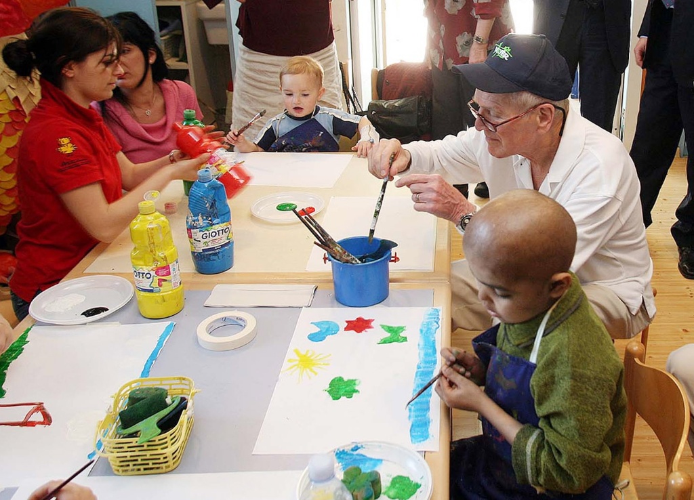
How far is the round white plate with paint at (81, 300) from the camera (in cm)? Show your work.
Edges: (29, 311), (134, 290)
Actual span ~ 23.5 cm
Span in the image = sqrt((134 - 29)**2 + (311 - 290)**2) = 107 px
Focal length ~ 660 px
Distance = focal length * actual span / span in the image = 660 * 23.5 / 107 = 145.0 cm
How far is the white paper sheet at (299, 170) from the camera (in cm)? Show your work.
Edges: (233, 154), (352, 154)
Actual span ~ 40.7 cm
Span in the image = 352 - 233 = 119 px
Distance = focal length * actual span / span in the image = 660 * 40.7 / 119 = 225.7 cm
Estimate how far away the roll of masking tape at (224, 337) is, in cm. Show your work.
Edges: (196, 333), (256, 328)
Actual span ~ 11.8 cm
Span in the image = sqrt((256 - 196)**2 + (333 - 328)**2) = 60 px
Distance = focal length * actual span / span in the image = 660 * 11.8 / 60 = 129.8 cm
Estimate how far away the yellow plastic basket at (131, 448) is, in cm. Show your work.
Edges: (97, 426), (193, 426)
Actual span ~ 13.8 cm
Span in the image = 193 - 97 = 96 px
Distance = focal length * actual span / span in the image = 660 * 13.8 / 96 = 94.9 cm
